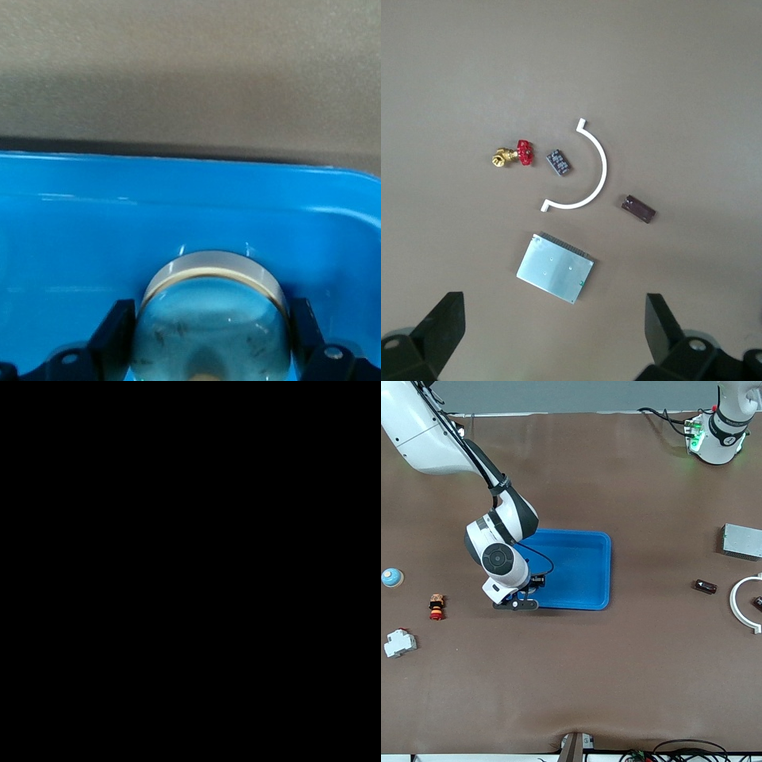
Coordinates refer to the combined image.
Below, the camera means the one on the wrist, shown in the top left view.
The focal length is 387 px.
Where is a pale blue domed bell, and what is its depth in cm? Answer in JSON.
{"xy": [213, 346], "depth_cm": 12.0}
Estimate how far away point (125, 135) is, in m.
0.145
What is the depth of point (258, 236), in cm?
15.2
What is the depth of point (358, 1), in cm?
13.1
